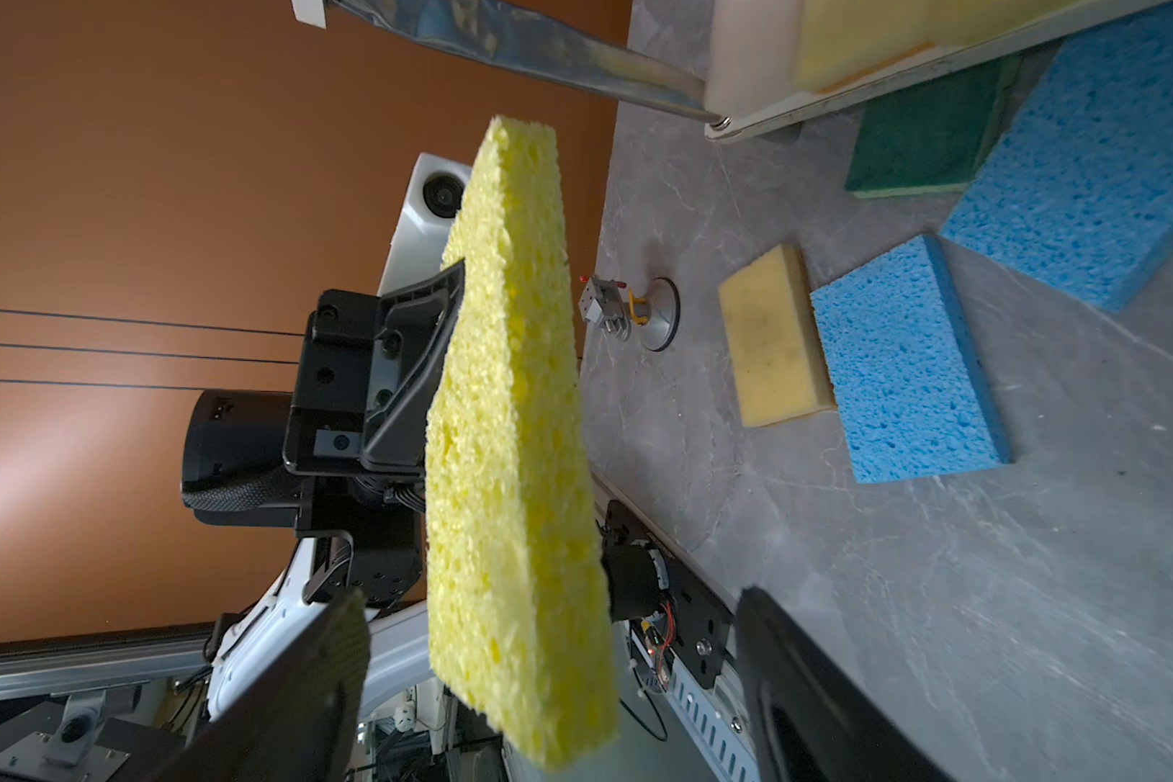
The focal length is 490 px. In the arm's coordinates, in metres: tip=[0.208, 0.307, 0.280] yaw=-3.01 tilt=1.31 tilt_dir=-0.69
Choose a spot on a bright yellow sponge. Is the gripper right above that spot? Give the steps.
Bright yellow sponge: at (515, 576)
Where the gripper would land: (544, 613)
Error right in the picture ≈ 0.006 m, after correcting for the viewing angle (in raw pixels, the point is left of the landing spot)
Error up in the picture ≈ 0.007 m
Picture right, in the arm's axes = (cos(yaw), sin(yaw)) = (cos(-3.01), sin(-3.01)) = (-0.991, -0.131)
Picture up, in the arm's axes = (-sin(yaw), cos(yaw)) = (0.131, -0.991)
Move = error right * picture right + error up * picture up = 0.006 * (-0.991, -0.131) + 0.007 * (0.131, -0.991) = (-0.005, -0.008) m
Target = tip + move = (0.208, 0.307) + (-0.005, -0.008) = (0.203, 0.299) m
Length of the move = sqrt((-0.005)^2 + (-0.008)^2) = 0.009 m
Lined up (within 0.02 m)? 0.009 < 0.02, so yes
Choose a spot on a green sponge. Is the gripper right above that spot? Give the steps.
Green sponge: at (928, 132)
Where the gripper would land: (544, 613)
Error right in the picture ≈ -0.029 m, after correcting for the viewing angle (in raw pixels, the point is right of the landing spot)
Error up in the picture ≈ 0.202 m
Picture right, in the arm's axes = (cos(yaw), sin(yaw)) = (cos(-3.01), sin(-3.01)) = (-0.991, -0.131)
Picture up, in the arm's axes = (-sin(yaw), cos(yaw)) = (0.131, -0.991)
Move = error right * picture right + error up * picture up = -0.029 * (-0.991, -0.131) + 0.202 * (0.131, -0.991) = (0.055, -0.196) m
Target = tip + move = (0.208, 0.307) + (0.055, -0.196) = (0.263, 0.111) m
Length of the move = sqrt(0.055^2 + (-0.196)^2) = 0.204 m
Lined up (within 0.02 m)? 0.204 >= 0.02, so no
